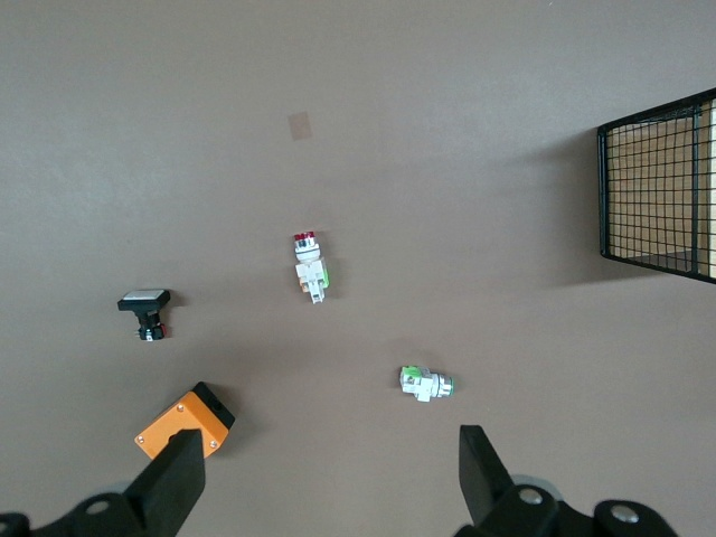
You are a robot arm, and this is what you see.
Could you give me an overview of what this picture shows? A few small parts lie spread out on a plain greyish surface, including two mostly white pieces, a black one and an orange block with a black end. A black wire mesh basket or cage sits at the right edge. Two dark gripper fingers reach in from the bottom.
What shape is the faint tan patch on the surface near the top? Square
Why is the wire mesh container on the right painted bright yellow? The wire mesh container is actually black, not bright yellow.
quick q: the red cap at [302, 236] under 16 inches from the cam? No
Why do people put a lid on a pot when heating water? A lid traps heat and steam, so the water boils faster and uses less energy.
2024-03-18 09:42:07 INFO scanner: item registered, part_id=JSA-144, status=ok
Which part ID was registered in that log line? JSA-144
